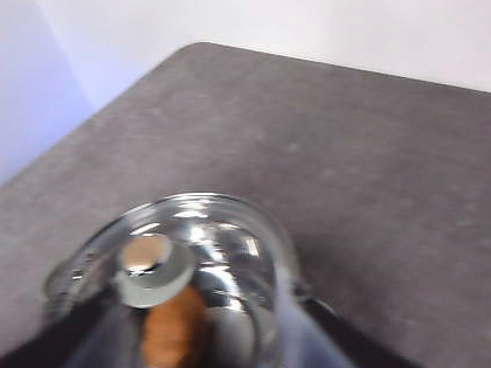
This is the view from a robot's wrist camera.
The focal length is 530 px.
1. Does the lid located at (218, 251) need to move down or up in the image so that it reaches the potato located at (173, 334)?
down
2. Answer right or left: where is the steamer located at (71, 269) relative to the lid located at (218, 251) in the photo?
left
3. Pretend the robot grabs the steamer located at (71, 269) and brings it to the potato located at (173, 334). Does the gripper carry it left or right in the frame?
right
